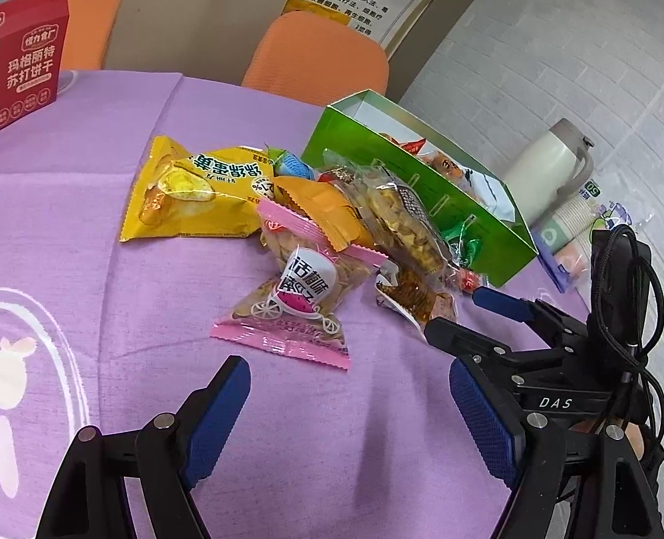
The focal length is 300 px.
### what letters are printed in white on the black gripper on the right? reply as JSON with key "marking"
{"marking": "DAS"}

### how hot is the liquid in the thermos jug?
Can't tell the temperature of anything inside the jug from a photo.

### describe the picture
Black grippers with blue pads reach over a purple-covered table holding a pile of packaged snacks next to an open green box, with an orange chair and a pale jug behind.

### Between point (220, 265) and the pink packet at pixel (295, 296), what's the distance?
0.07 meters

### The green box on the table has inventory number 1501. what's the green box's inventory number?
The green box's inventory number is 1501.

